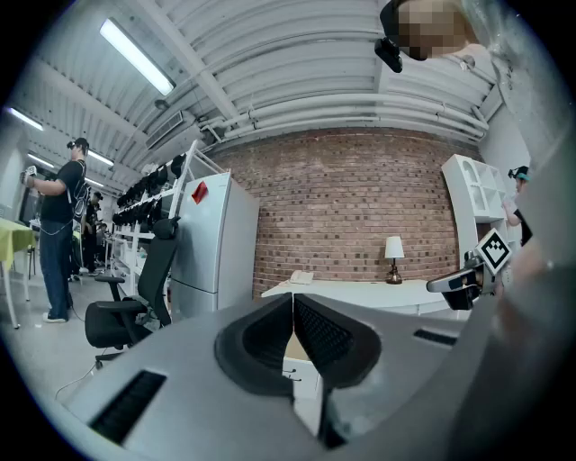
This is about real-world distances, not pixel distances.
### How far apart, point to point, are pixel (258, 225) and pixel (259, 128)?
approximately 124.6 cm

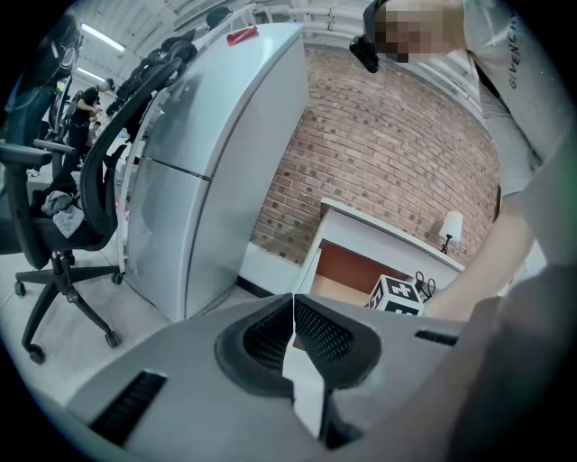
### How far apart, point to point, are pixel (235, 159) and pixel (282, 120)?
approximately 38.6 cm

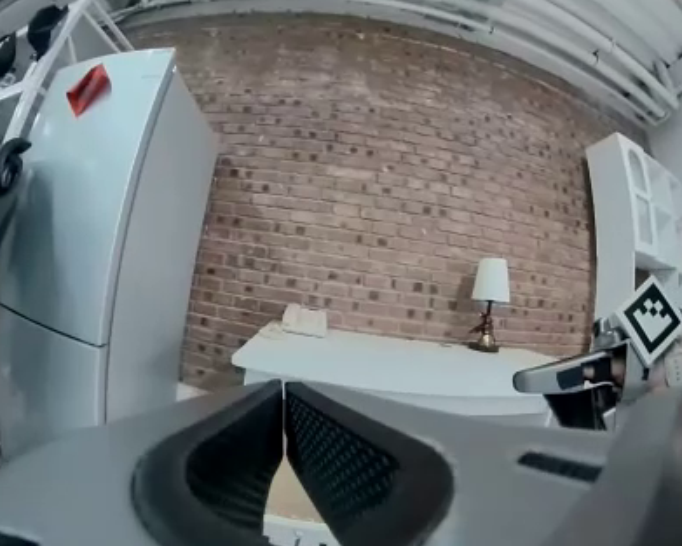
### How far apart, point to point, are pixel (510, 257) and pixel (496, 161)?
approximately 49.5 cm

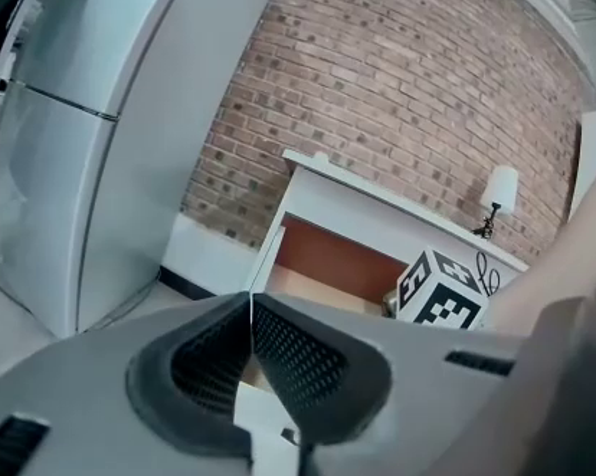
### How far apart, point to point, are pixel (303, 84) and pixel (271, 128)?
approximately 23.6 cm

